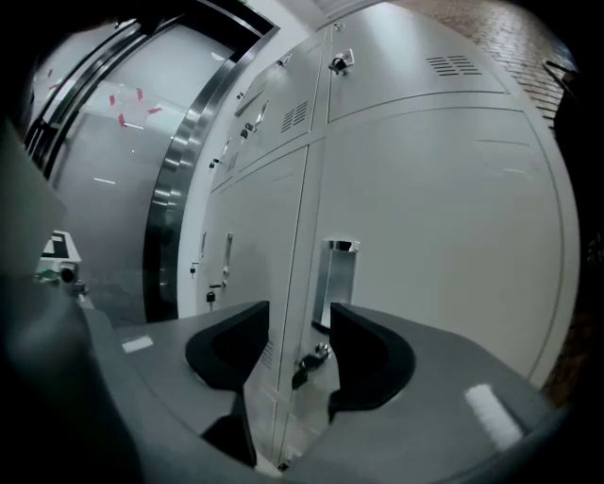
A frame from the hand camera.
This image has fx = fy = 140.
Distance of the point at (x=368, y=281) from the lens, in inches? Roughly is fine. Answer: The depth is 5 in.
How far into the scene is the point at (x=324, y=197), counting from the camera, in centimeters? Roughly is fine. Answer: Close to 18 cm.
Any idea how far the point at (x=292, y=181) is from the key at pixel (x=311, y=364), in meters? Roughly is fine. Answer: About 0.25 m, straight-line.
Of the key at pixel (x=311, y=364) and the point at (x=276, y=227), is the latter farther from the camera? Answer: yep
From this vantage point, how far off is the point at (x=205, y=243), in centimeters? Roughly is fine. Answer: Depth: 49 cm.
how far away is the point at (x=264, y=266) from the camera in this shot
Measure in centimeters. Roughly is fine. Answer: 24 cm from the camera.
